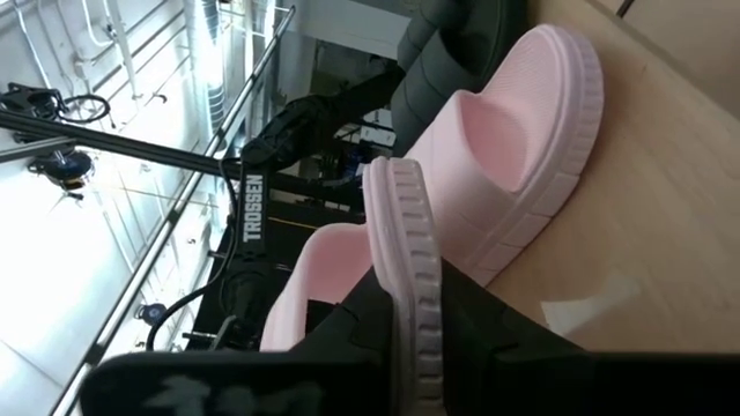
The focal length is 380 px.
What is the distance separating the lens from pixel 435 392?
7.9 centimetres

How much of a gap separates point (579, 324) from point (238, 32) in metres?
5.25

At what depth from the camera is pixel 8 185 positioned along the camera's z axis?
252.1 centimetres

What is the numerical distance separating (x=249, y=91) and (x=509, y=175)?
16.483 feet

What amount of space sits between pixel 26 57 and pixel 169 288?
9.122 ft

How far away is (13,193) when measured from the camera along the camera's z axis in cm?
257.0

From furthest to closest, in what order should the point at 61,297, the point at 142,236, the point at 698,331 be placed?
the point at 142,236 → the point at 61,297 → the point at 698,331

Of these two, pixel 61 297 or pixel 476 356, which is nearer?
pixel 476 356

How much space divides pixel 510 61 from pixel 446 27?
122 mm

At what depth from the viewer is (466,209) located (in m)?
0.18

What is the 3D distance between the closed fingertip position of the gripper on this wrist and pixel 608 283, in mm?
81

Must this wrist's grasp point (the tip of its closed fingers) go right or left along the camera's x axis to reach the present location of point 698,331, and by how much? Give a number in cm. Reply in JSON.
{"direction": "right", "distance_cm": 8.0}

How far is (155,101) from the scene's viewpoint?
389.4 centimetres

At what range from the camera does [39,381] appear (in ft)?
10.25

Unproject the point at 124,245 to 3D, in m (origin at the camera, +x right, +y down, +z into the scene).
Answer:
(-2.501, 0.343, 3.765)

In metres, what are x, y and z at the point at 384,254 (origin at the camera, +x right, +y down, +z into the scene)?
(0.003, 0.010, 0.090)

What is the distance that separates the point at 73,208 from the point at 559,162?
12.862 ft

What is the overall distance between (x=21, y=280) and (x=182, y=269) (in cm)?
174.3

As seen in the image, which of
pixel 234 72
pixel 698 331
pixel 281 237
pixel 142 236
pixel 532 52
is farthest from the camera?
pixel 234 72

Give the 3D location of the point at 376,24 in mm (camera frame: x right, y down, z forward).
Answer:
(63, -2326, 4646)

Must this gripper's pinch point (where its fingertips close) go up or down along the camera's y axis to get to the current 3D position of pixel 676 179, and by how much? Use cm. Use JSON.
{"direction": "up", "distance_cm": 2.9}

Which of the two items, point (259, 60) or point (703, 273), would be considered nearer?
point (703, 273)

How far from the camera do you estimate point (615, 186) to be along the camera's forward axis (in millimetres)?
142

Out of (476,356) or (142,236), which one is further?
(142,236)

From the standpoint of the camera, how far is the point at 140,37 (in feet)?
11.34

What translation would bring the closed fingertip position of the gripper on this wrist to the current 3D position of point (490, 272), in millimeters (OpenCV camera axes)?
(57, 16, 101)

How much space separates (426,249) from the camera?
9.0 centimetres
